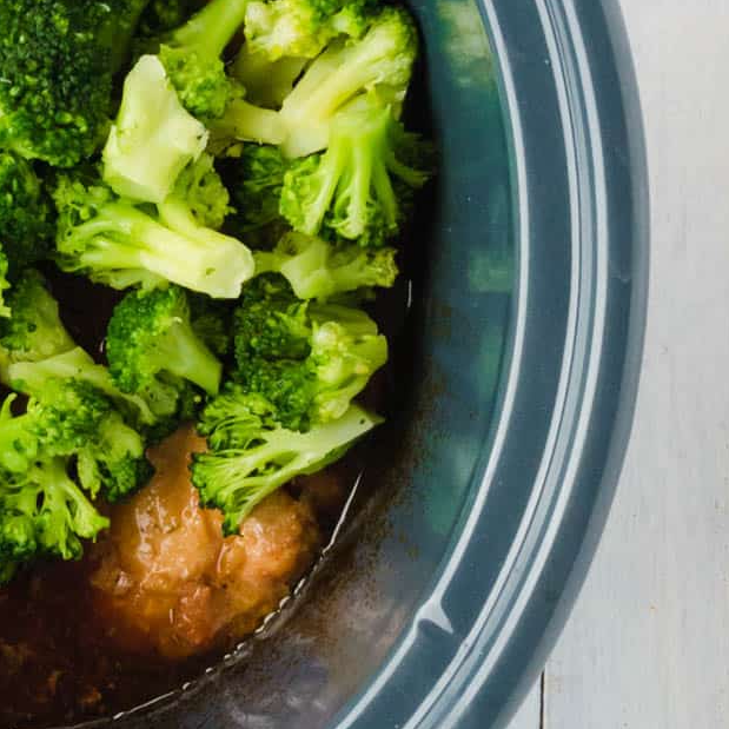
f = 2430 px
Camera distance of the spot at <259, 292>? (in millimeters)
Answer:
567 millimeters
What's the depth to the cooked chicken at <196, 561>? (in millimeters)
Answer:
583 millimeters
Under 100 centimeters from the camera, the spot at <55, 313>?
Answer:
Yes
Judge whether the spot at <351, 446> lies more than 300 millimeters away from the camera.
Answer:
Yes
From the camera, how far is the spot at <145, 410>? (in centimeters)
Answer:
57 centimeters
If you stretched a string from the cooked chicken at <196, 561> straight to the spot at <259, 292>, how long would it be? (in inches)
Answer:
3 inches
